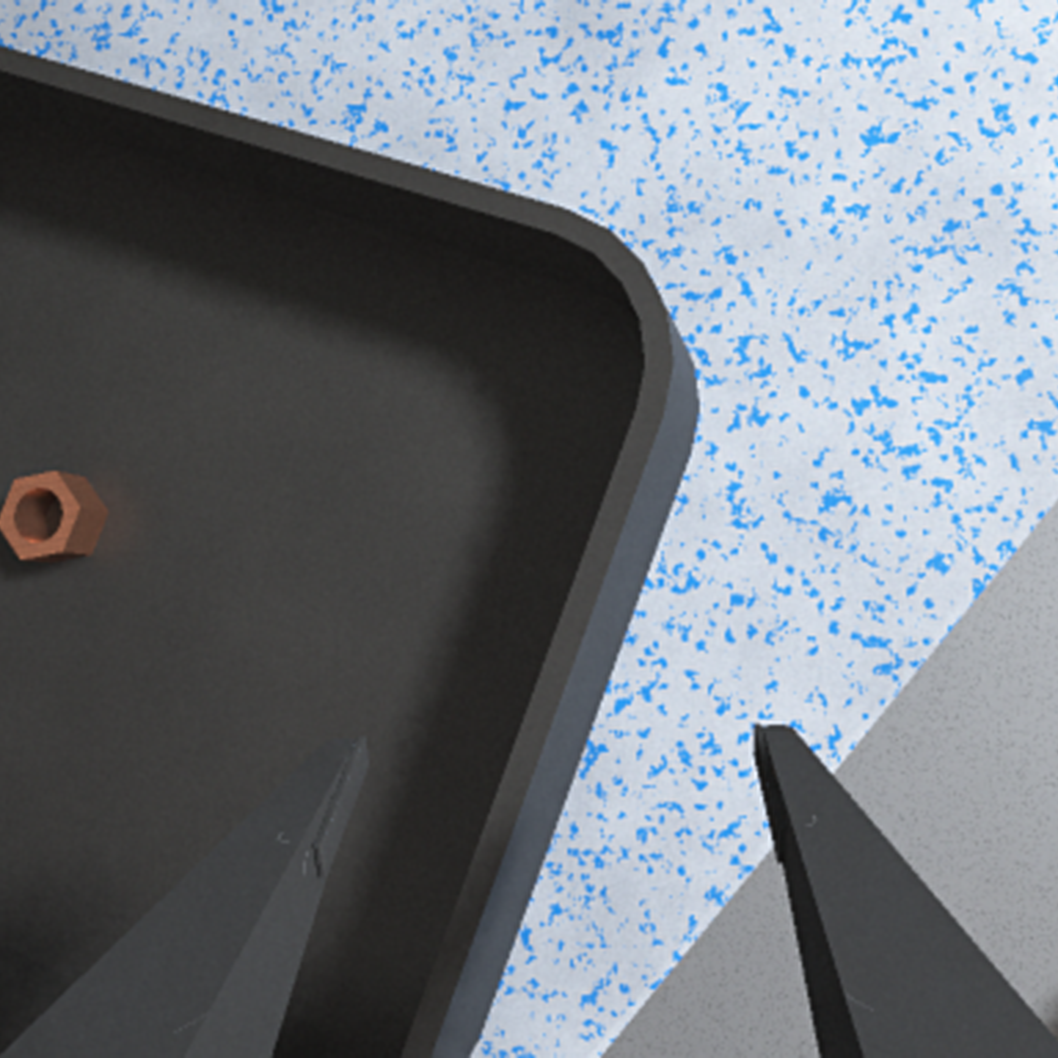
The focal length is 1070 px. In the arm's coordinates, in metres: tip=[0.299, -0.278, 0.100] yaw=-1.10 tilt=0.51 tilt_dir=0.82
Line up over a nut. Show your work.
Nut: at (34, 516)
Going straight down, the gripper lands at: (657, 708)
Gap right in the picture: about -0.149 m
Gap up in the picture: about 0.049 m
Picture right, in the arm's axes = (cos(yaw), sin(yaw)) = (cos(-1.10), sin(-1.10)) = (0.454, -0.891)
Picture up, in the arm's axes = (-sin(yaw), cos(yaw)) = (0.891, 0.454)
Move = gap right * picture right + gap up * picture up = -0.149 * (0.454, -0.891) + 0.049 * (0.891, 0.454) = (-0.024, 0.155) m
Target = tip + move = (0.299, -0.278) + (-0.024, 0.155) = (0.275, -0.123) m
Length of the move = sqrt((-0.024)^2 + 0.155^2) = 0.157 m
Already lined up (within 0.02 m)? 0.157 >= 0.02, so no
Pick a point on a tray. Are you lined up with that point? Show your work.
Tray: at (265, 535)
Going straight down, the gripper lands at: (657, 708)
Gap right in the picture: about -0.091 m
Gap up in the picture: about 0.042 m
Picture right, in the arm's axes = (cos(yaw), sin(yaw)) = (cos(-1.10), sin(-1.10)) = (0.454, -0.891)
Picture up, in the arm's axes = (-sin(yaw), cos(yaw)) = (0.891, 0.454)
Move = gap right * picture right + gap up * picture up = -0.091 * (0.454, -0.891) + 0.042 * (0.891, 0.454) = (-0.004, 0.100) m
Target = tip + move = (0.299, -0.278) + (-0.004, 0.100) = (0.295, -0.178) m
Length of the move = sqrt((-0.004)^2 + 0.100^2) = 0.100 m
Lined up (within 0.02 m)? 0.100 >= 0.02, so no
